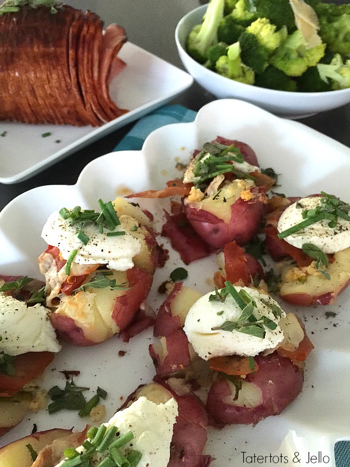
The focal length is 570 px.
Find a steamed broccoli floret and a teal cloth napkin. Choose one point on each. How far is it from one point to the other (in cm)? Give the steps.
Steamed broccoli floret: pixel (260, 43), depth ≈ 38.8 cm
Teal cloth napkin: pixel (154, 124), depth ≈ 40.7 cm
Gap across the image ≈ 8.9 cm
Depth gap = 40.7 - 38.8 = 1.9 cm
Distance = √(gap across the image² + depth gap²) = √(8.9² + 1.9²) = 9.1 cm
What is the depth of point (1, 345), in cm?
27.9
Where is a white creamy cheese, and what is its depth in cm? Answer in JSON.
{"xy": [228, 338], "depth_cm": 27.5}
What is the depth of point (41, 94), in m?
0.406
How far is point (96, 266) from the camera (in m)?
0.296
